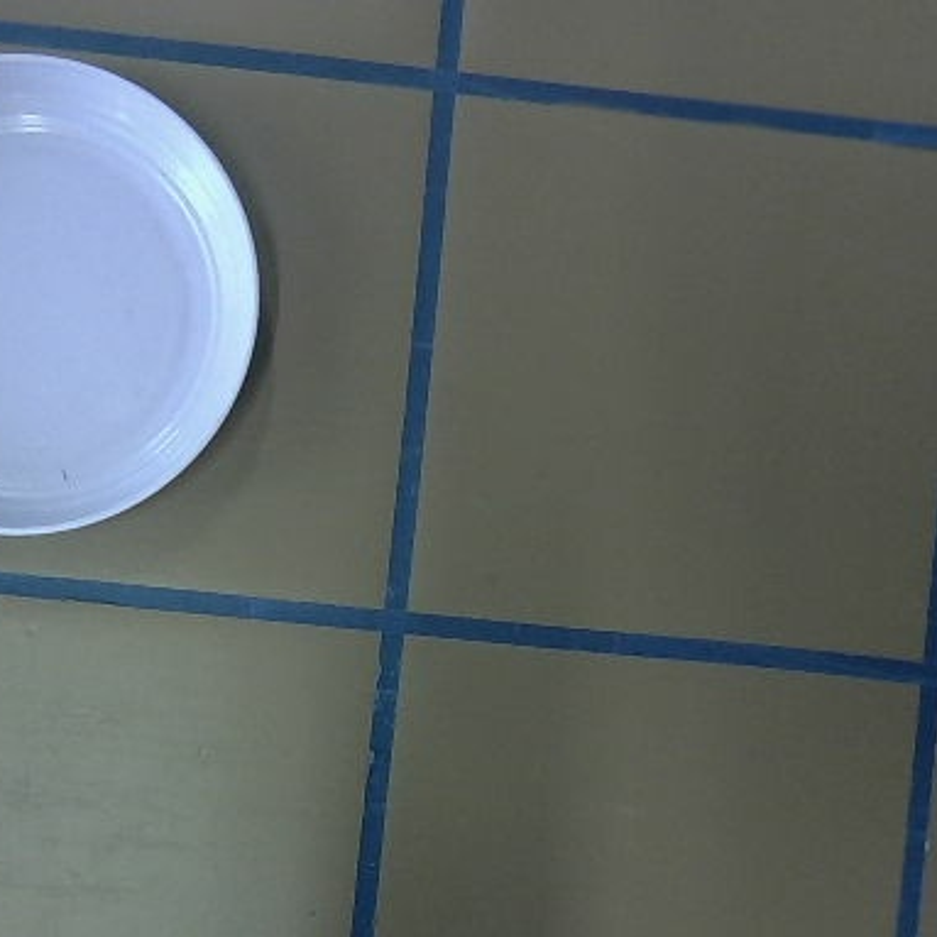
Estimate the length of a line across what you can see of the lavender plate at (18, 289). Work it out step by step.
Real size ≈ 19.7 cm
Edges: (15, 55), (15, 534)
Apparent size = 534 - 55 = 479 px
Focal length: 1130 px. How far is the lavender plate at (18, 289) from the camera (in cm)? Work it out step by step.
Depth = focal length · real size / apparent size = 1130 · 19.7 / 479 = 46.5 cm
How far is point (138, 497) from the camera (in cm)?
46.4
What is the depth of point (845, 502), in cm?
49.6
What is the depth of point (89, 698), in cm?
48.6
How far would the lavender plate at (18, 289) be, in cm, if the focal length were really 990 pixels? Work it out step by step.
Depth = focal length · real size / apparent size = 990 · 19.7 / 479 = 40.7 cm
